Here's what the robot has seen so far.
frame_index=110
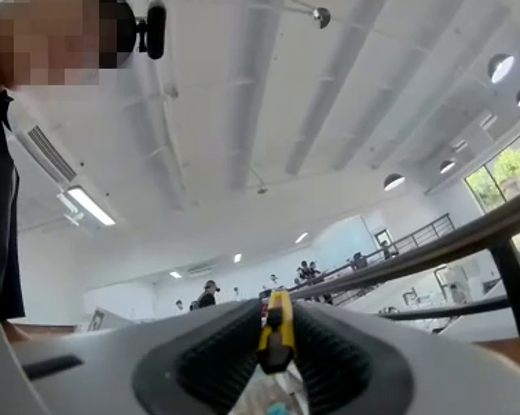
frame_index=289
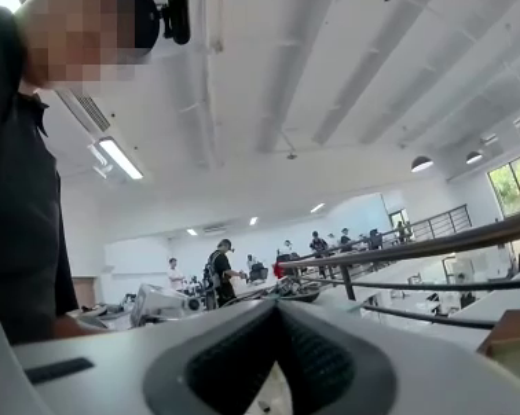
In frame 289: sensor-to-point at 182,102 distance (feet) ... 9.5
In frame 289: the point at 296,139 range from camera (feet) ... 15.5
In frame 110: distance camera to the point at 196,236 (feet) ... 14.8
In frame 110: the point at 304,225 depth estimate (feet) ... 16.4
